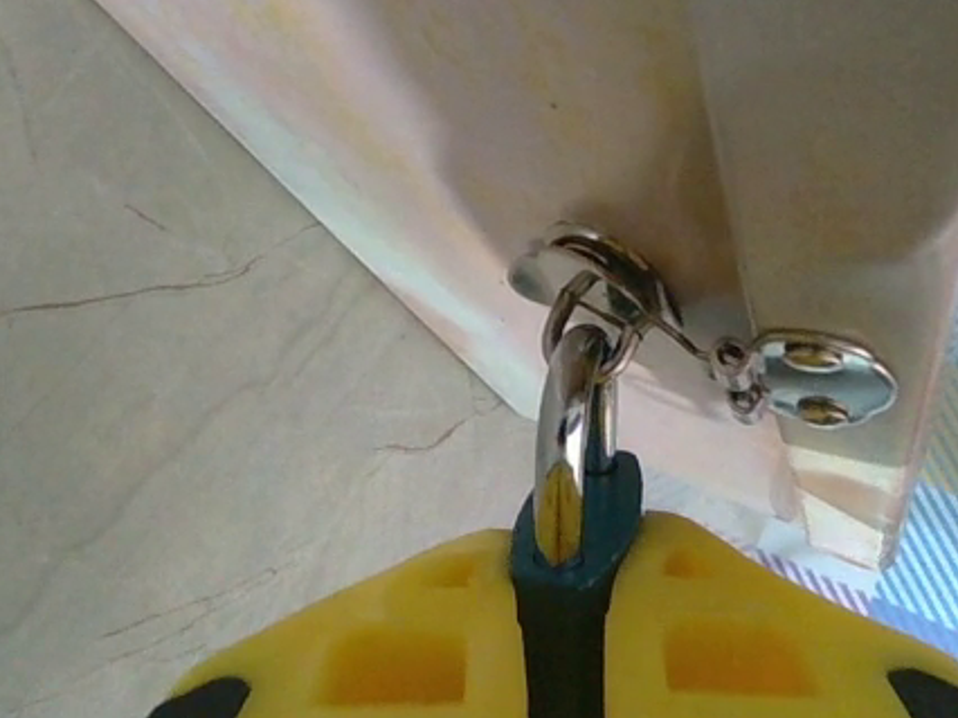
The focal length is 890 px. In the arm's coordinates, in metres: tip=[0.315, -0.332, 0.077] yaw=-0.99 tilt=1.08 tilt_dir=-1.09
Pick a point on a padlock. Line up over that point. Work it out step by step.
Padlock: at (572, 588)
Going straight down, the gripper lands at: (179, 407)
Gap right in the image ≈ -0.011 m (measured in the arm's xy plane; from this camera angle, the point appears right of the landing spot)
Gap up in the image ≈ 0.014 m (measured in the arm's xy plane; from this camera angle, the point appears below the landing spot)
Image right, in the arm's axes = (cos(yaw), sin(yaw)) = (cos(-0.99), sin(-0.99)) = (0.549, -0.836)
Image up, in the arm's axes = (-sin(yaw), cos(yaw)) = (0.836, 0.549)
Move = gap right * image right + gap up * image up = -0.011 * (0.549, -0.836) + 0.014 * (0.836, 0.549) = (0.006, 0.017) m
Goal = tip + move = (0.315, -0.332) + (0.006, 0.017) = (0.321, -0.315) m
Length of the move = sqrt(0.006^2 + 0.017^2) = 0.018 m
Lined up before moving (within 0.02 m)? 0.018 < 0.02, so yes
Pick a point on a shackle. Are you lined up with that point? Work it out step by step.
Shackle: at (576, 419)
Going straight down, the gripper lands at: (179, 407)
Gap right in the image ≈ -0.001 m
Gap up in the image ≈ 0.024 m
Image right, in the arm's axes = (cos(yaw), sin(yaw)) = (cos(-0.99), sin(-0.99)) = (0.549, -0.836)
Image up, in the arm's axes = (-sin(yaw), cos(yaw)) = (0.836, 0.549)
Move = gap right * image right + gap up * image up = -0.001 * (0.549, -0.836) + 0.024 * (0.836, 0.549) = (0.020, 0.014) m
Goal = tip + move = (0.315, -0.332) + (0.020, 0.014) = (0.335, -0.318) m
Length of the move = sqrt(0.020^2 + 0.014^2) = 0.024 m
Lined up (within 0.02 m)? 0.024 >= 0.02, so no
